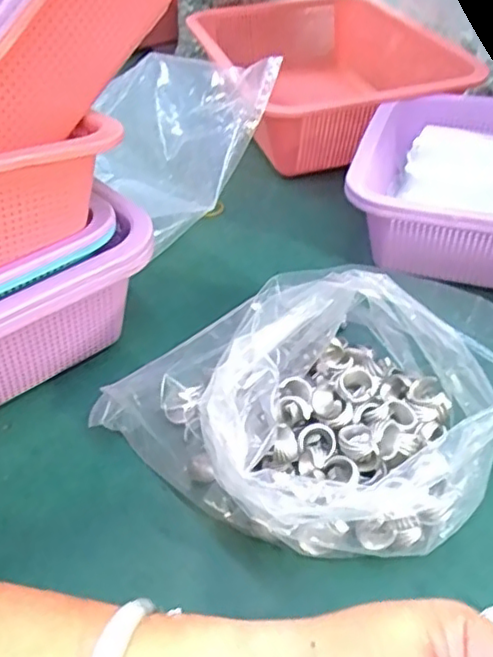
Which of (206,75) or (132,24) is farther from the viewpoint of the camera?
(206,75)

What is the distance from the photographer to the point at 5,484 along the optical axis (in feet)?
1.156

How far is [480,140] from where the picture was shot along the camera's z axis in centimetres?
57.0

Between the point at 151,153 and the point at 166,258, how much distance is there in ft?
0.472

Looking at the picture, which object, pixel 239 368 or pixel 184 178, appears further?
pixel 184 178

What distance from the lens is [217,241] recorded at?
53.6cm

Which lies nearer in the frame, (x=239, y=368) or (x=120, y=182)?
(x=239, y=368)

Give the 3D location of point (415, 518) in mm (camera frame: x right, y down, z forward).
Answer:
(83, 93, 314)

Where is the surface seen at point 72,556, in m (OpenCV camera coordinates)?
(-0.089, 0.117, 0.322)

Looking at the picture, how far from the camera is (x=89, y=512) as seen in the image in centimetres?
34.3

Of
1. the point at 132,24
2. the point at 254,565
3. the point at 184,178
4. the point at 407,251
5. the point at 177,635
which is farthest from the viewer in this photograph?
the point at 184,178

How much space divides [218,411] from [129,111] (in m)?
0.427

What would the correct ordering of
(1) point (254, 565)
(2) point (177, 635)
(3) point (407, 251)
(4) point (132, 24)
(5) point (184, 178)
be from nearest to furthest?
(2) point (177, 635), (1) point (254, 565), (4) point (132, 24), (3) point (407, 251), (5) point (184, 178)

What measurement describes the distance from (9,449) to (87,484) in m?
0.055

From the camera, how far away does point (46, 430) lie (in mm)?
384

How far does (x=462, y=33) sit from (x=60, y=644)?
28.95 inches

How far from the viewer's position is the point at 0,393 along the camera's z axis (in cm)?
38.3

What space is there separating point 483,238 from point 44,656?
359 mm

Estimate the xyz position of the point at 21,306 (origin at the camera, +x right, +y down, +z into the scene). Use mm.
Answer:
(-117, -11, 328)

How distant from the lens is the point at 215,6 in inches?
30.34

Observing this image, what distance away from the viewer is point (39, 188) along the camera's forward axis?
1.056ft

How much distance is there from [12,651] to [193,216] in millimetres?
359

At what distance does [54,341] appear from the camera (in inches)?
14.85
